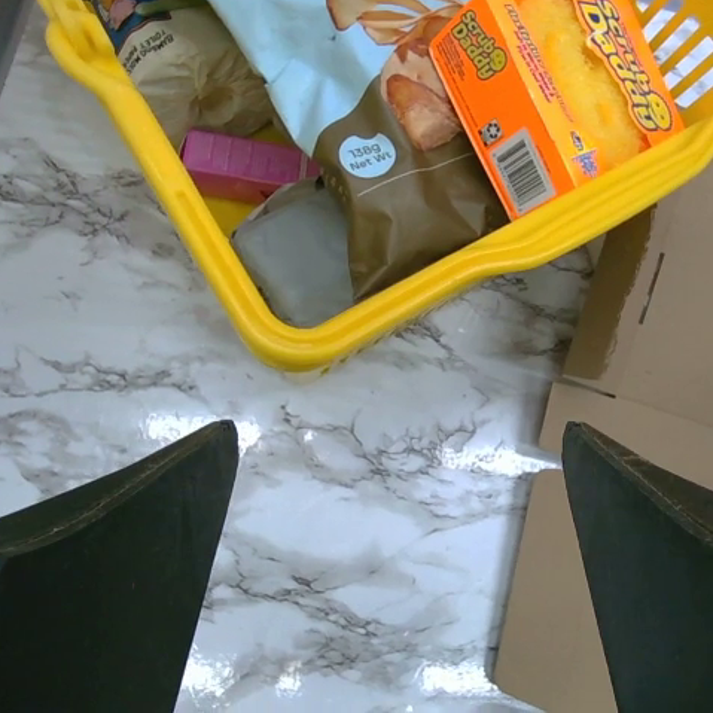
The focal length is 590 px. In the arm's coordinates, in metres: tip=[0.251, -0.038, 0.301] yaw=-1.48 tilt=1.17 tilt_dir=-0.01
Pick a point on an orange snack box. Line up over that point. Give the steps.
Orange snack box: at (555, 87)
Where the gripper would land: (320, 499)
Offset right in the image ≈ 0.085 m
Offset up in the image ≈ 0.179 m
Image right, in the arm's axes = (cos(yaw), sin(yaw)) = (cos(-1.48), sin(-1.48)) = (0.091, -0.996)
Image up, in the arm's axes = (-sin(yaw), cos(yaw)) = (0.996, 0.091)
Move = offset right · image right + offset up · image up = 0.085 · (0.091, -0.996) + 0.179 · (0.996, 0.091) = (0.186, -0.068) m
Goal = tip + move = (0.251, -0.038) + (0.186, -0.068) = (0.437, -0.106) m
Distance to move = √(0.186² + (-0.068)²) = 0.198 m
Lined up before the move (within 0.02 m)? 0.198 ≥ 0.02, so no
